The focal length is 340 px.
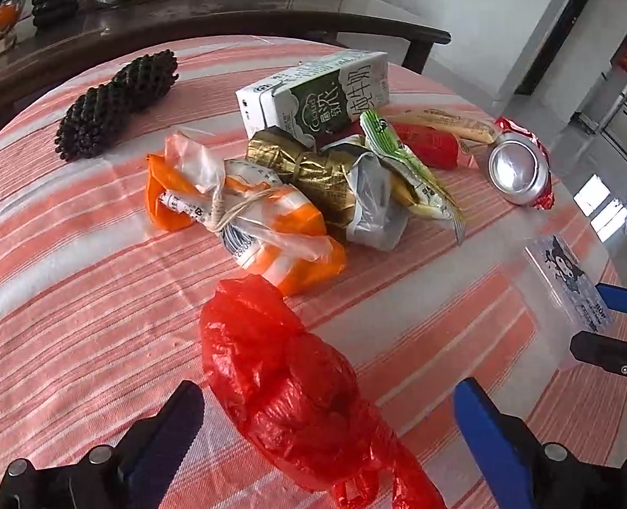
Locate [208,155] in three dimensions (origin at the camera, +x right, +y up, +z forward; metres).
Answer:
(-0.050, 0.049, 0.151)

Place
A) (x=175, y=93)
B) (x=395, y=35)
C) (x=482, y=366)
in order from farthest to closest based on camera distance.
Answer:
(x=395, y=35) → (x=175, y=93) → (x=482, y=366)

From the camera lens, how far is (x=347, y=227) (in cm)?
16.4

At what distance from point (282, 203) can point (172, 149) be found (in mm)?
63

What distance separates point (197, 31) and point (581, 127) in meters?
4.46

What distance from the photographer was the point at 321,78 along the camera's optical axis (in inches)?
7.70

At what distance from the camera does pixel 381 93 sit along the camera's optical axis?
0.25 metres

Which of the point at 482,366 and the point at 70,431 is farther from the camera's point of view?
the point at 482,366

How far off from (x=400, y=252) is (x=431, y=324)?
4.8 cm

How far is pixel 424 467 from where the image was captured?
119 millimetres

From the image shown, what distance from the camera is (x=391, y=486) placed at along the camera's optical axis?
112mm

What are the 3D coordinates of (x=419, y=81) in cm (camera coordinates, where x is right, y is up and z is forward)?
(14.6, 25.2, 41.6)

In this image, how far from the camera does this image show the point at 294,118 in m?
0.20

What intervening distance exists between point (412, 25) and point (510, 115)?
1.82 meters

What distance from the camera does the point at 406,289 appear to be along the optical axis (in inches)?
7.02

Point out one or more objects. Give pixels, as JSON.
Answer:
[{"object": "round orange-and-white striped tablecloth", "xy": [29, 282]}]

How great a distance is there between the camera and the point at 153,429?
7.4 centimetres

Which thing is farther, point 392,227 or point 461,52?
point 461,52
